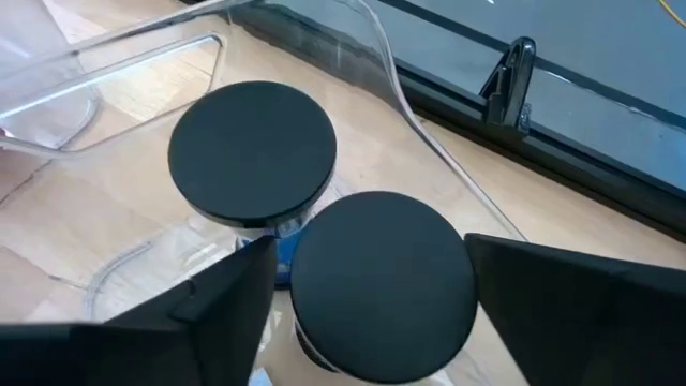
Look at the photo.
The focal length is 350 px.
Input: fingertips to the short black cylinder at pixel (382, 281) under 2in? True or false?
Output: true
